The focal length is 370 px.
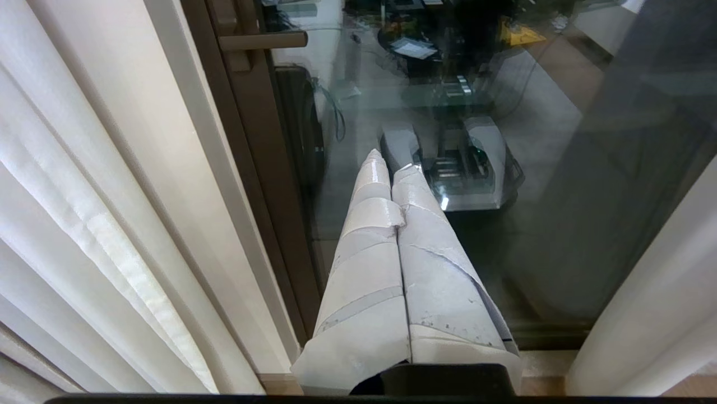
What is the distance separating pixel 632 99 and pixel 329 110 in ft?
1.76

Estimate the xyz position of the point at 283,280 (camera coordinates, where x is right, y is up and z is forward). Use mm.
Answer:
(-192, -204, 929)

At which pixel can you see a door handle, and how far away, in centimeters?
(263, 40), 48.9 centimeters

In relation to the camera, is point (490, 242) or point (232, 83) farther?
point (490, 242)

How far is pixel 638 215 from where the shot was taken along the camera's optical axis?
32.32 inches

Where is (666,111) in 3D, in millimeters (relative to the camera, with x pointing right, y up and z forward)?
(561, 164, 649)

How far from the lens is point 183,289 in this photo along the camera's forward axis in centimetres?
66.8

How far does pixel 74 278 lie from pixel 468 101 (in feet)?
2.25

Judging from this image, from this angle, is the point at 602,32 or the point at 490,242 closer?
the point at 602,32

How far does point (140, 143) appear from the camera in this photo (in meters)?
0.54

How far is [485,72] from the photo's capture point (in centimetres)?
60.6

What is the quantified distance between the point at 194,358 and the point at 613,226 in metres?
0.97

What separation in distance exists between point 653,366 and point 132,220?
1.11 meters

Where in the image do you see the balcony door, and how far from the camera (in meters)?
(560,197), 0.791 meters

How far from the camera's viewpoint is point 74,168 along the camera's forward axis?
0.45m

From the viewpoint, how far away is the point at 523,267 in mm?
961

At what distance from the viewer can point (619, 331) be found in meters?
0.85

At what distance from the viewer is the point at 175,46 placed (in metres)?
0.49

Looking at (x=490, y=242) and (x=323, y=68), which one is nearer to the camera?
(x=323, y=68)
